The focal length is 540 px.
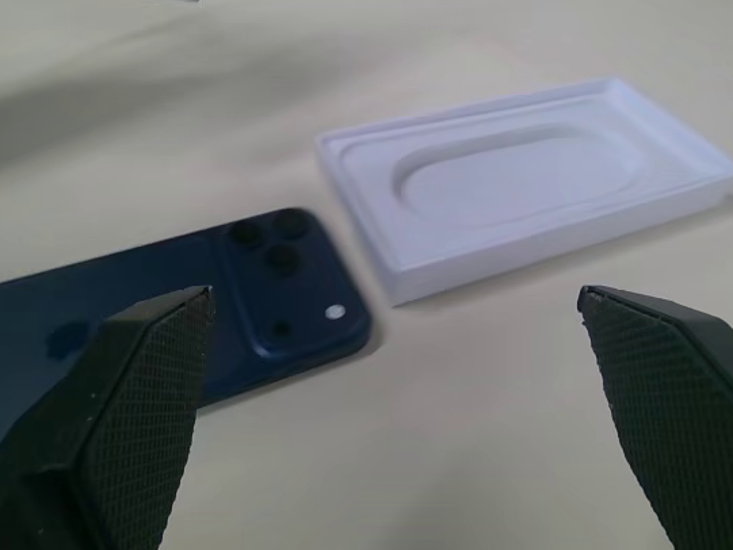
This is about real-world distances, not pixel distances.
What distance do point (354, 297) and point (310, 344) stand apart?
2.6 centimetres

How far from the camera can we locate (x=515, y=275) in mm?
214

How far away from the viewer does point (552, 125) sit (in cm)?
28.2

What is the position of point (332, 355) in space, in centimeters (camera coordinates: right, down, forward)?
(-1.2, 2.9, 19.2)

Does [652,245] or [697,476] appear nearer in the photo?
[697,476]

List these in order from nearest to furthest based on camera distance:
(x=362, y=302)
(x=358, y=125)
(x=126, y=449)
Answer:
(x=126, y=449) < (x=362, y=302) < (x=358, y=125)

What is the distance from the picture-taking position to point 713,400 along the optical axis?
0.219 feet

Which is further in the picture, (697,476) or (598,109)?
(598,109)

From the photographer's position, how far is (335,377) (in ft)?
0.616

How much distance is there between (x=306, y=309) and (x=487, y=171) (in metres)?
0.115

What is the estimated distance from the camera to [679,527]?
0.073 m

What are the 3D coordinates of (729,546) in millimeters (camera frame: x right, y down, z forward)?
(43, 32, 64)

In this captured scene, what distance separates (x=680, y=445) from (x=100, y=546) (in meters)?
0.074

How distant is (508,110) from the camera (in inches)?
11.53

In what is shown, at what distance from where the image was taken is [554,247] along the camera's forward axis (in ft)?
0.735

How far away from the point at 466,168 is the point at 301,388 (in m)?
0.135

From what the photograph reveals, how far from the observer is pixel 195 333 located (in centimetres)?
9.1

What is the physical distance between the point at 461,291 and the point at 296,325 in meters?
0.065

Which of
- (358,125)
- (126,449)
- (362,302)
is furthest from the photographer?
(358,125)

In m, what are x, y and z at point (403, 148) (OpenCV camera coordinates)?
(0.018, -0.063, 0.266)

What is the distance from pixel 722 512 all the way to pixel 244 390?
14.7 centimetres

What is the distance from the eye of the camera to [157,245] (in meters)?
0.218
